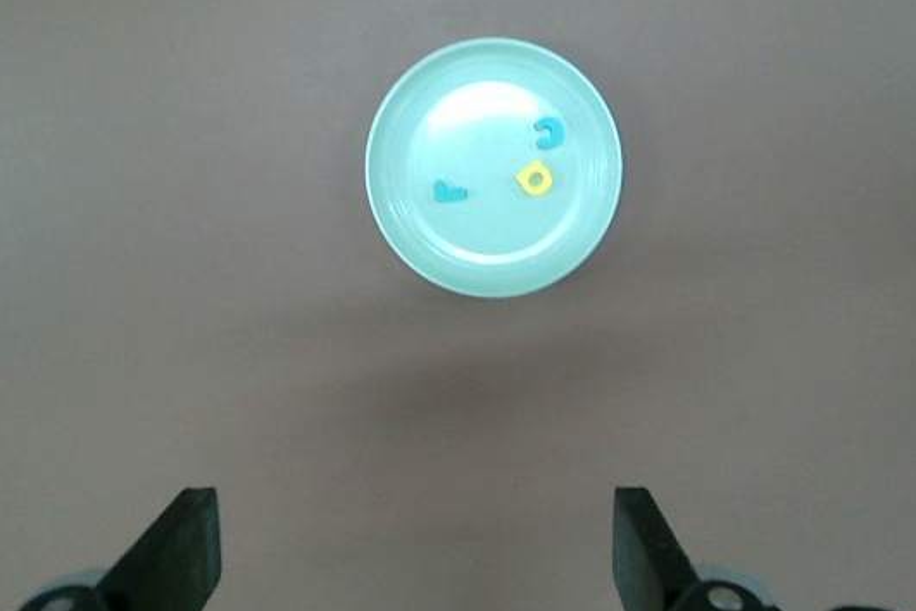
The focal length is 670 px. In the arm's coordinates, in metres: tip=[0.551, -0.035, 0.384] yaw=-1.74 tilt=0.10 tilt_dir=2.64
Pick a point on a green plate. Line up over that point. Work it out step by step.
Green plate: pixel (492, 164)
Spot straight below the gripper: (463, 240)
Gap right in the picture: about 0.023 m
Gap up in the picture: about 0.059 m
Picture right, in the arm's axes = (cos(yaw), sin(yaw)) = (cos(-1.74), sin(-1.74)) = (-0.168, -0.986)
Picture up, in the arm's axes = (-sin(yaw), cos(yaw)) = (0.986, -0.168)
Move = gap right * picture right + gap up * picture up = 0.023 * (-0.168, -0.986) + 0.059 * (0.986, -0.168) = (0.054, -0.033) m
Target = tip + move = (0.551, -0.035) + (0.054, -0.033) = (0.605, -0.068) m
Distance to move = sqrt(0.054^2 + (-0.033)^2) = 0.063 m
Lined up to begin with (within 0.02 m)? 0.063 >= 0.02, so no
